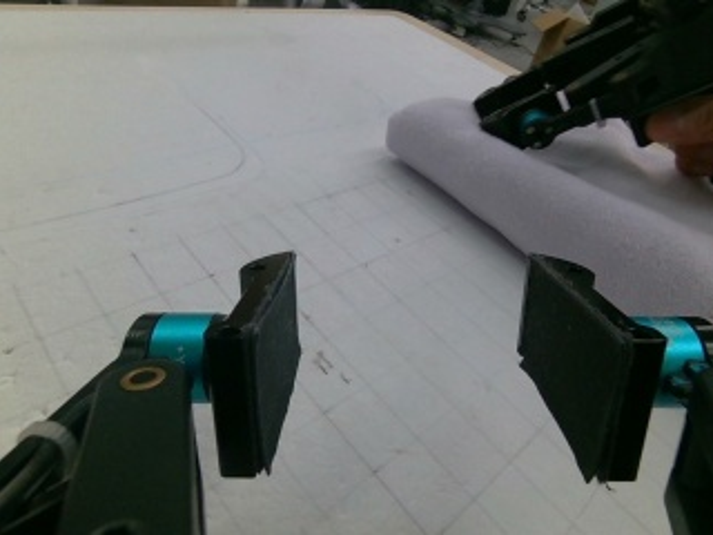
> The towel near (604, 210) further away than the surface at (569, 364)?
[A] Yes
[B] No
[A]
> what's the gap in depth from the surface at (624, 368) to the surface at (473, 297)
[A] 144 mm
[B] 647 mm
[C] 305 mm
[A]
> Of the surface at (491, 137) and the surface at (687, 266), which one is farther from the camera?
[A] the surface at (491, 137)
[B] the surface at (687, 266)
[A]
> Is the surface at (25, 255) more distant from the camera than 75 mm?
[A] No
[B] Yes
[B]
